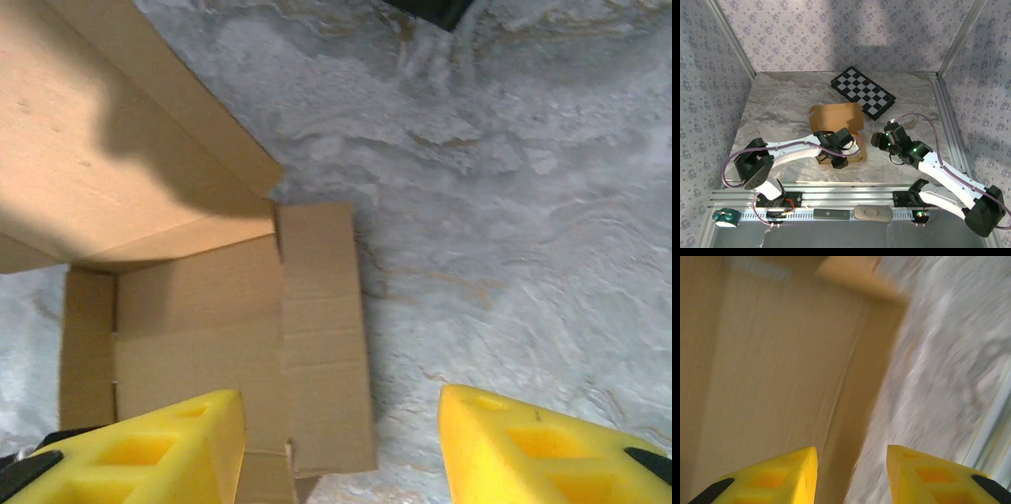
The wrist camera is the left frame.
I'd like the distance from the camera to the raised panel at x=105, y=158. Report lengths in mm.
Seen from the camera, the raised panel at x=105, y=158 lies at a depth of 163 mm.
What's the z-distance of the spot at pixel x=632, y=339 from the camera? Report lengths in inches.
From the lens, the spot at pixel x=632, y=339 is about 7 in away.
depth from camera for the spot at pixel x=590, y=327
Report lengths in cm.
The spot at pixel x=590, y=327 has a depth from the camera of 18 cm.
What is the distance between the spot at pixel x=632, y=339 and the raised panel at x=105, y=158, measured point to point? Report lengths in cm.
Between the spot at pixel x=632, y=339 and the raised panel at x=105, y=158, the distance is 23 cm.
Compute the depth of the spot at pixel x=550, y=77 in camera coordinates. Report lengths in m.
Along the camera's viewing axis, the spot at pixel x=550, y=77 is 0.20 m out.
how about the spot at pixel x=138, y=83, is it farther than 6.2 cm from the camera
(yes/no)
Yes.
